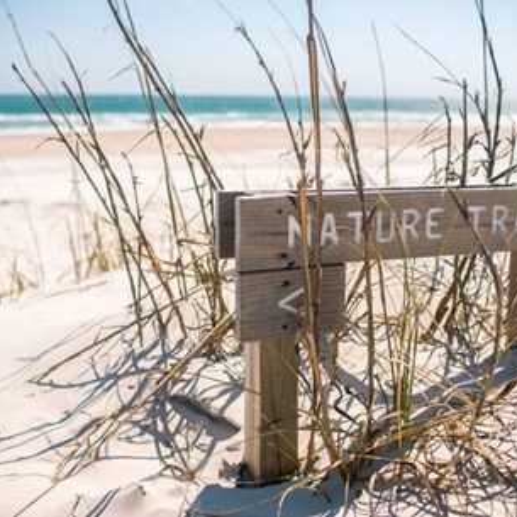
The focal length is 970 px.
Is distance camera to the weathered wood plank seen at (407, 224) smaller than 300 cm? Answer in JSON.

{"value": true}

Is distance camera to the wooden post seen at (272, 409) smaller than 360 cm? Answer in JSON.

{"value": true}

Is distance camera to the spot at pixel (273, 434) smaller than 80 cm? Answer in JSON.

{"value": false}

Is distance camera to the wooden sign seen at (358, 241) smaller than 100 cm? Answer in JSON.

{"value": false}

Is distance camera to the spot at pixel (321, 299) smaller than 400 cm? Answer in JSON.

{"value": true}

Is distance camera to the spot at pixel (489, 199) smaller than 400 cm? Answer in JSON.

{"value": true}

